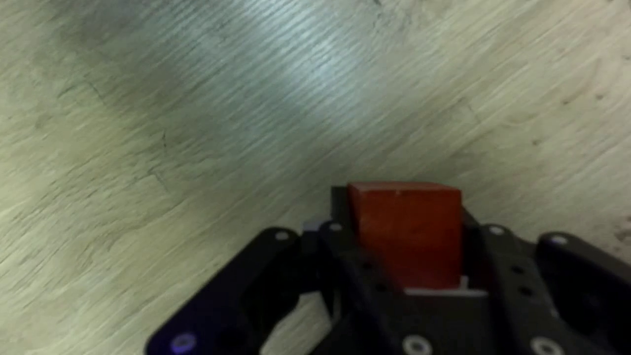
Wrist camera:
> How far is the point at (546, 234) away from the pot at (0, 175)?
no pot in view
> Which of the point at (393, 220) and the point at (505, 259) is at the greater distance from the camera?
the point at (393, 220)
